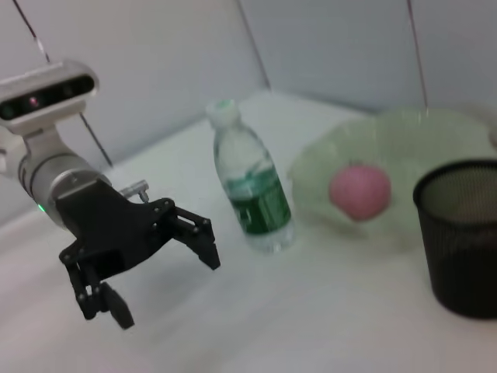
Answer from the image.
### Please work out how wide the bottle at (252, 187) is. (in meters)
0.059 metres.

### Which has the larger distance to the camera, the pen holder at (462, 233) or the bottle at (252, 187)?
The bottle.

